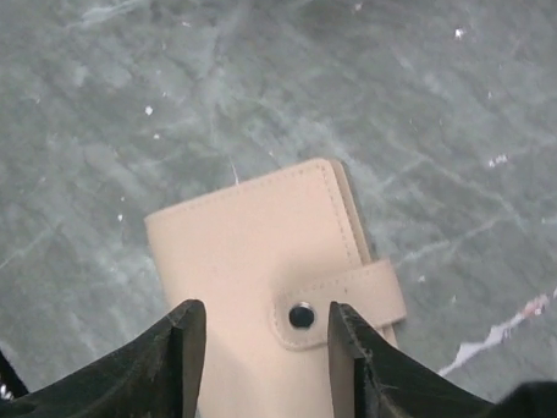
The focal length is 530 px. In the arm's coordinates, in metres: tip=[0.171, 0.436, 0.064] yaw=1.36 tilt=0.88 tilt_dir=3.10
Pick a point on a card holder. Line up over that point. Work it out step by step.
Card holder: at (259, 249)
Going straight down, the gripper lands at: (291, 300)
Offset right in the picture ≈ -0.013 m
Offset up in the picture ≈ 0.018 m
Picture right, in the arm's axes = (cos(yaw), sin(yaw)) = (cos(1.36), sin(1.36)) = (0.209, 0.978)
Picture up, in the arm's axes = (-sin(yaw), cos(yaw)) = (-0.978, 0.209)
Move = offset right × picture right + offset up × picture up = -0.013 × (0.209, 0.978) + 0.018 × (-0.978, 0.209) = (-0.020, -0.009) m
Goal = tip + move = (0.171, 0.436) + (-0.020, -0.009) = (0.151, 0.427) m
Length of the move = √((-0.020)² + (-0.009)²) = 0.022 m
Lined up to begin with (within 0.02 m)? 0.022 ≥ 0.02, so no
